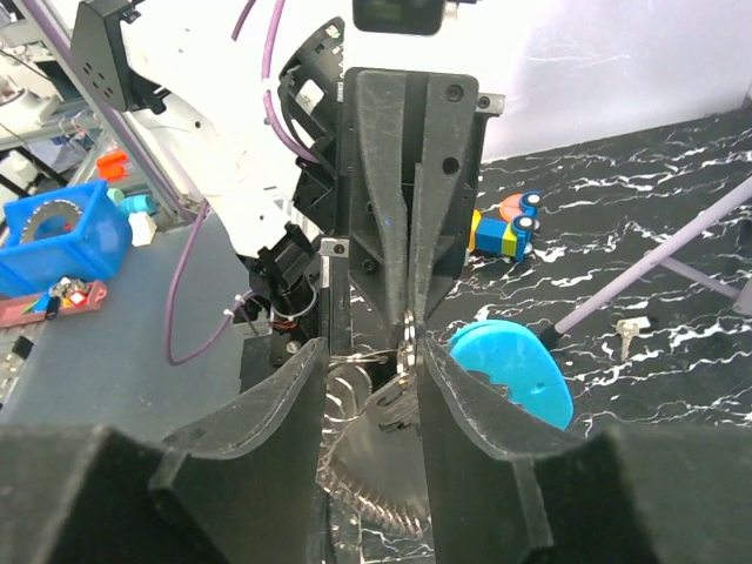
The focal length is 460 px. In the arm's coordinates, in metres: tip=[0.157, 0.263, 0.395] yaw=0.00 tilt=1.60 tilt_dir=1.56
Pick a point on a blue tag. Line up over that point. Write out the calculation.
Blue tag: at (511, 370)
Where the gripper would land: (384, 385)
Error right in the image ≈ 0.047 m
Error up in the image ≈ 0.009 m
Image right, in the arm's axes = (cos(yaw), sin(yaw)) = (cos(0.00), sin(0.00)) = (1.000, 0.000)
Image up, in the arm's axes = (-sin(yaw), cos(yaw)) = (0.000, 1.000)
Move = error right × image right + error up × image up = 0.047 × (1.000, 0.000) + 0.009 × (0.000, 1.000) = (0.047, 0.009) m
Goal = tip + move = (0.157, 0.263) + (0.047, 0.009) = (0.204, 0.272) m
Distance to move = √(0.047² + 0.009²) = 0.048 m
Lined up already (within 0.02 m)? 0.048 ≥ 0.02, so no
